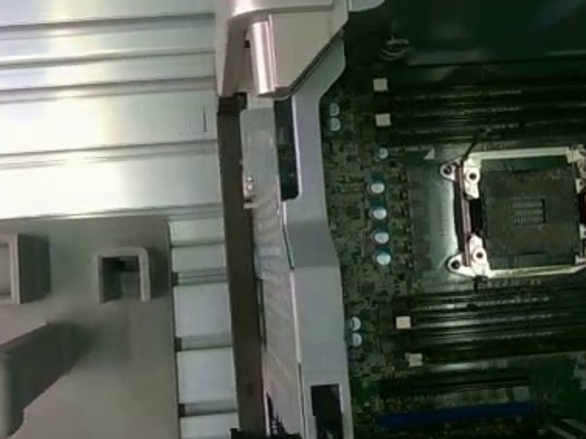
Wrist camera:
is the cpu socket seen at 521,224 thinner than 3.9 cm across Nope
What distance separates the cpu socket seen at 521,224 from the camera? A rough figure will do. 36 cm
